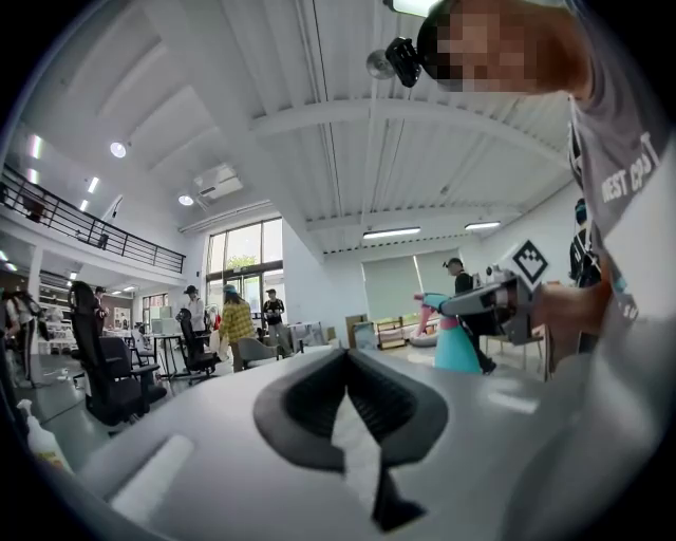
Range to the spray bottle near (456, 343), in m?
Around 0.200 metres.

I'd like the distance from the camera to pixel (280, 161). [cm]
Approximately 149.7 centimetres.

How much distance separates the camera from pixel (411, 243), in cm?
Pixel (411, 243) sits about 490.2 centimetres away.

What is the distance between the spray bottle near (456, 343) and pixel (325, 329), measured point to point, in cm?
It's about 454.2 centimetres.

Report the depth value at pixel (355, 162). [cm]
Maybe 171.4 centimetres.

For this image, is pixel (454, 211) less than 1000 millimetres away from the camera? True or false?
false

